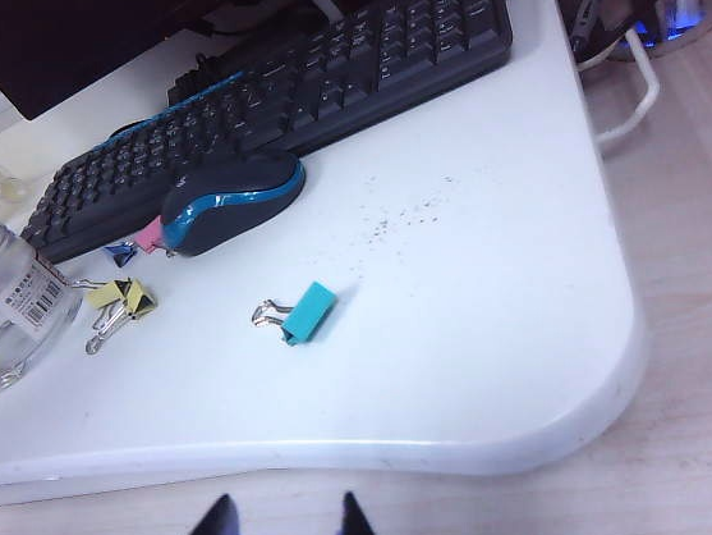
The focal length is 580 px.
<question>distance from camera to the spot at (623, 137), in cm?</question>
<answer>33.7</answer>
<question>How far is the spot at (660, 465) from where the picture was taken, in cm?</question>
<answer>20.3</answer>
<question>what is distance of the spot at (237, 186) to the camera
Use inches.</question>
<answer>13.4</answer>
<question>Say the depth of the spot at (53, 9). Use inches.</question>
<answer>19.3</answer>
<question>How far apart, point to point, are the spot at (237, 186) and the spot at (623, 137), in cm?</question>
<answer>22.3</answer>
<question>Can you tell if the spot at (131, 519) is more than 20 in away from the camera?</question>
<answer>No.</answer>
